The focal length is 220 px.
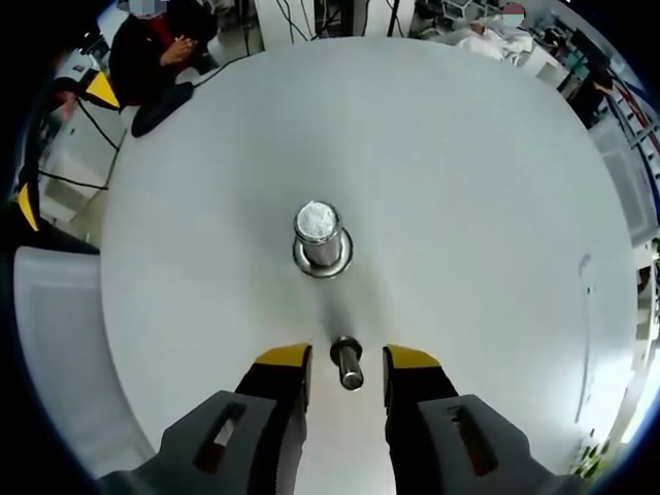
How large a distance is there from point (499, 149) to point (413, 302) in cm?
19.7

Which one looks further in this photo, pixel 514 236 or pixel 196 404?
pixel 514 236

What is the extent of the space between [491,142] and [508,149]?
29mm

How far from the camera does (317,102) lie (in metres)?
0.176

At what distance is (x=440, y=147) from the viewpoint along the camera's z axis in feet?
0.546

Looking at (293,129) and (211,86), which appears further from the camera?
(211,86)

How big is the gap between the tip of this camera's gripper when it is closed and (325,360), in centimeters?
1.5

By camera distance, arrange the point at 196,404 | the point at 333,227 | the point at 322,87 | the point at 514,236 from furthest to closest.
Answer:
the point at 322,87, the point at 514,236, the point at 196,404, the point at 333,227

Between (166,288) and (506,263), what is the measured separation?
28.3 centimetres

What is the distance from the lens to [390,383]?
0.074 metres

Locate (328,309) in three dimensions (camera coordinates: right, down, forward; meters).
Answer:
(-0.006, 0.037, 0.137)

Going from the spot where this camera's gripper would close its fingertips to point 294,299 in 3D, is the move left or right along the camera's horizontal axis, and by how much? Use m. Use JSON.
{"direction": "left", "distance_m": 0.032}

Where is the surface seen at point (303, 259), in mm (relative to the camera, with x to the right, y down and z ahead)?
(-20, 4, 126)

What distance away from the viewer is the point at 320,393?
12.4 cm

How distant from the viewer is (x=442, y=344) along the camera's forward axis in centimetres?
13.1

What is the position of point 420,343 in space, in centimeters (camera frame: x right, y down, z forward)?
(5.6, 6.2, 13.2)

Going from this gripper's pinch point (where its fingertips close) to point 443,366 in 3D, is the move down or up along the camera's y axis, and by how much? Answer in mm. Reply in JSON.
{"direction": "down", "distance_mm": 20}

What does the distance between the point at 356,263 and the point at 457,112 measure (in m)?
0.204

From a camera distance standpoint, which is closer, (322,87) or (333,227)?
(333,227)

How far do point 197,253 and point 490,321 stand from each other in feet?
0.762

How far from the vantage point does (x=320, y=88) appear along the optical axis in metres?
0.182

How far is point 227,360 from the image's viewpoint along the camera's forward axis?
0.128 metres

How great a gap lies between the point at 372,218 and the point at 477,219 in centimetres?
9.0

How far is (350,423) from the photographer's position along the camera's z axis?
0.390 feet

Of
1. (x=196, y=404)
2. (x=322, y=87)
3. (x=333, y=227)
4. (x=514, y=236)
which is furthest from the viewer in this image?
(x=322, y=87)

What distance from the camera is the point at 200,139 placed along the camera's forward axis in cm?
16.9

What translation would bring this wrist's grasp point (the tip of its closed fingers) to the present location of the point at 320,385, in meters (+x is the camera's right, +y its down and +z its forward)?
(-0.015, 0.026, 0.000)
